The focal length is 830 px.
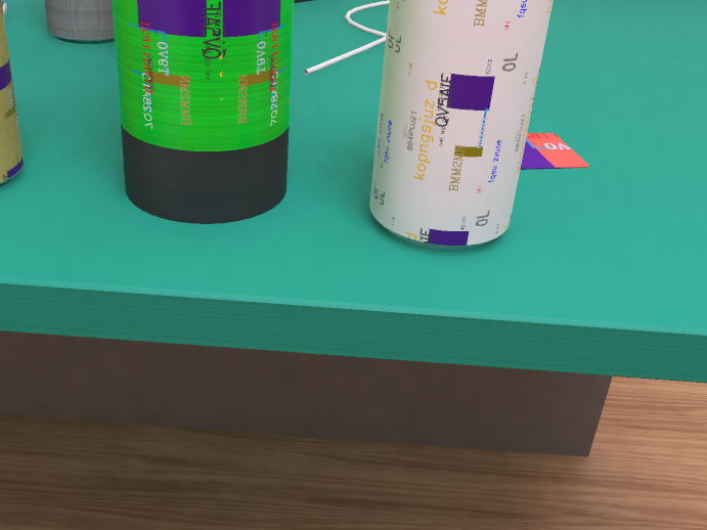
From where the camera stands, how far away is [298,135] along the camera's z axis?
52.6 centimetres

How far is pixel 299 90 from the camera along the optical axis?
598 mm

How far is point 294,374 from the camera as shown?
51.77 inches

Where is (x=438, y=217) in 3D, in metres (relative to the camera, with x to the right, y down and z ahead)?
(0.041, -0.023, 0.399)

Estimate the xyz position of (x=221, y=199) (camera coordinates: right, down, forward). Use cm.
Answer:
(-6.6, -3.3, 41.3)

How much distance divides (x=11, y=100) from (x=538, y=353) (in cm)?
29.4

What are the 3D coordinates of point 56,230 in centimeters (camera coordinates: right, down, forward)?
(-14.5, -1.7, 40.2)

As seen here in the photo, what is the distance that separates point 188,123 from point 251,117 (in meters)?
0.030

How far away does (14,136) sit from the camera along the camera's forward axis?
433 mm

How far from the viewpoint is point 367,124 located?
1.809ft

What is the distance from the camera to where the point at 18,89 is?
559mm

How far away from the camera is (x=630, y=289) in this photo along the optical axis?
0.396m

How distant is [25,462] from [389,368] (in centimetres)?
58.5

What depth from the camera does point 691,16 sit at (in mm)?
881

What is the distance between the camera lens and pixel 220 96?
385 millimetres

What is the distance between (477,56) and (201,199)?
0.151m

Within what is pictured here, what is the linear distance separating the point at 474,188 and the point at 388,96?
0.195 ft

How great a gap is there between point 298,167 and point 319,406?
35.82 inches
